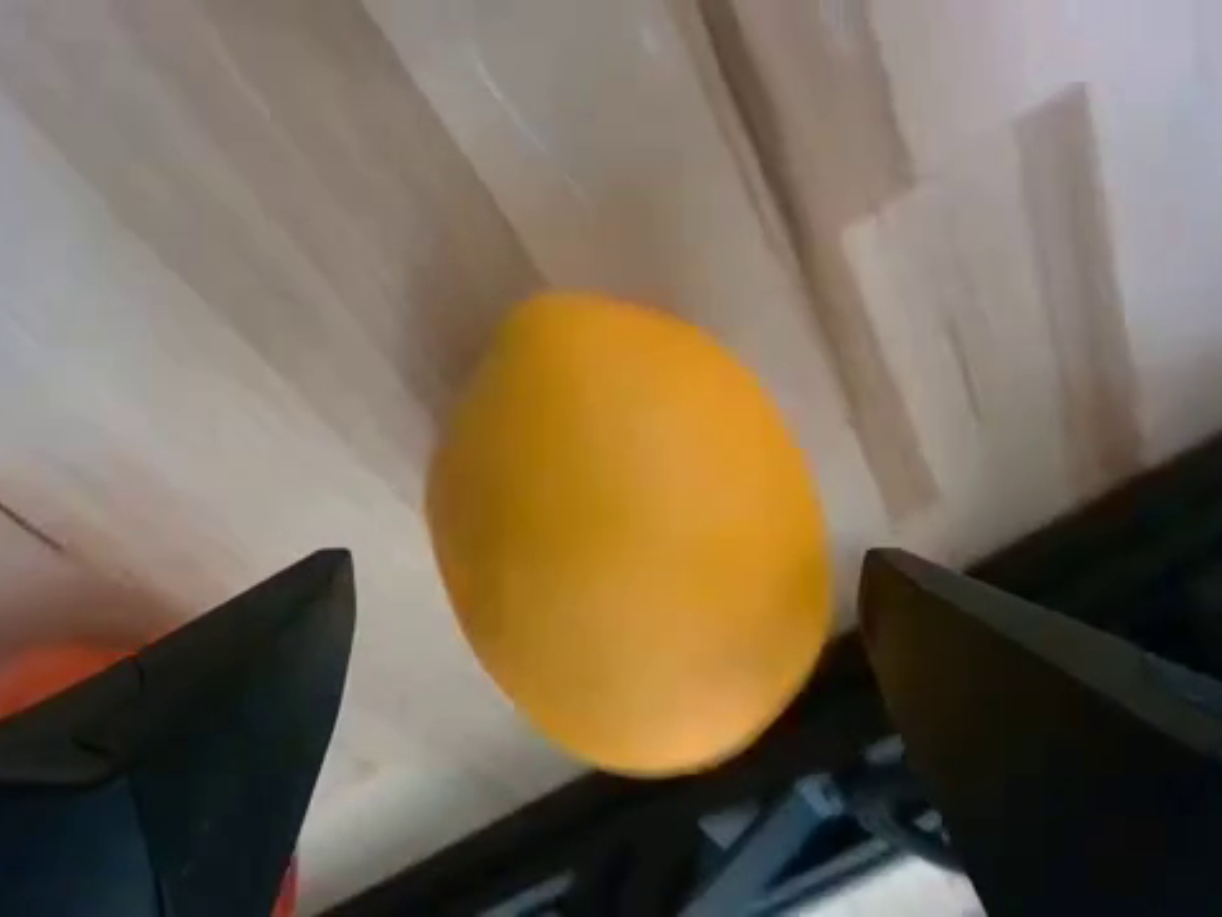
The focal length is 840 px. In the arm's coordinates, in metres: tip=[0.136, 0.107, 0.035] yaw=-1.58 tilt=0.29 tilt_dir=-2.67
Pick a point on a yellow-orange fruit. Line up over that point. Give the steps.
Yellow-orange fruit: at (627, 526)
Spot straight below the gripper: (632, 595)
Gap right in the picture ≈ -0.001 m
Gap up in the picture ≈ 0.012 m
Picture right, in the arm's axes = (cos(yaw), sin(yaw)) = (cos(-1.58), sin(-1.58)) = (-0.009, -1.000)
Picture up, in the arm's axes = (-sin(yaw), cos(yaw)) = (1.000, -0.009)
Move = gap right × picture right + gap up × picture up = -0.001 × (-0.009, -1.000) + 0.012 × (1.000, -0.009) = (0.012, 0.001) m
Goal = tip + move = (0.136, 0.107) + (0.012, 0.001) = (0.148, 0.108) m
Distance to move = √(0.012² + 0.001²) = 0.012 m
Lined up already (within 0.02 m)? 0.012 < 0.02, so yes
